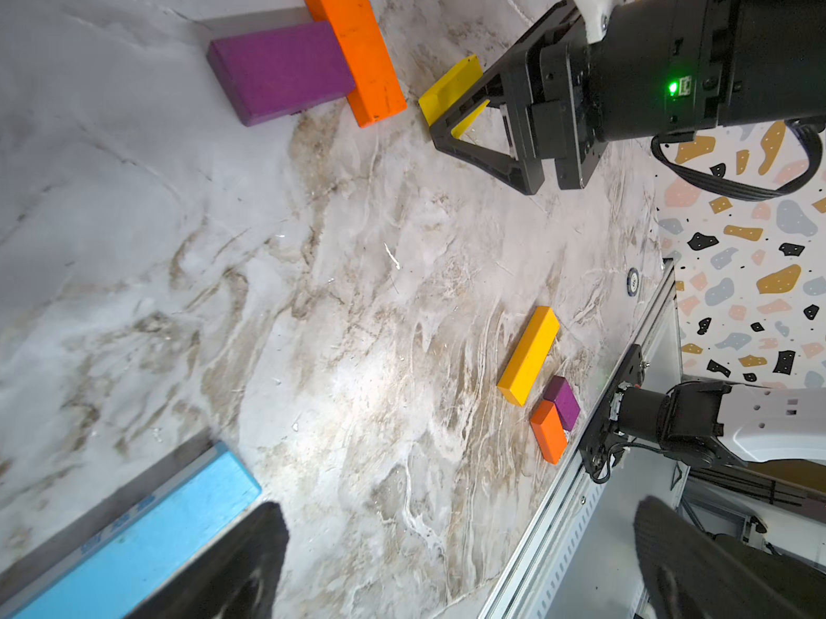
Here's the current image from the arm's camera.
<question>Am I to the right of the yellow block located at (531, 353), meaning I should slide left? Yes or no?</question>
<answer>no</answer>
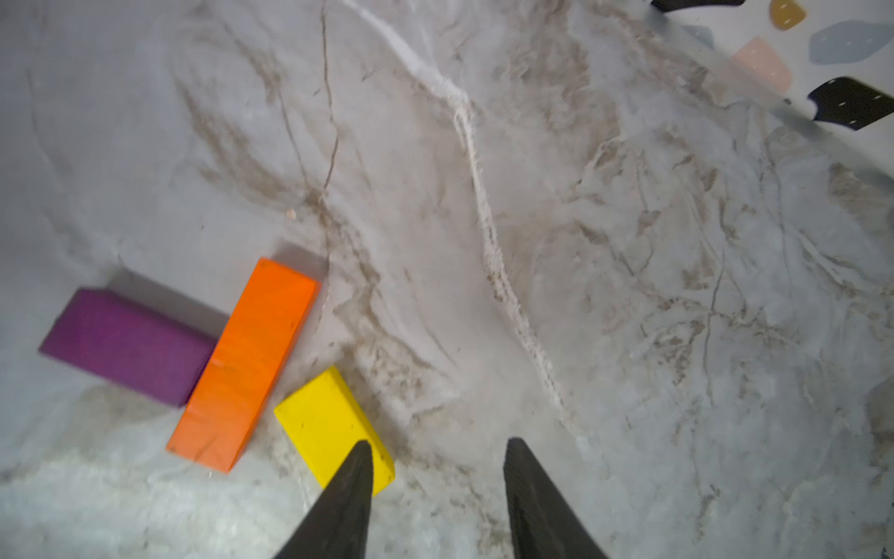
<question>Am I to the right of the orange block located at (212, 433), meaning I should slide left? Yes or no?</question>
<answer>yes</answer>
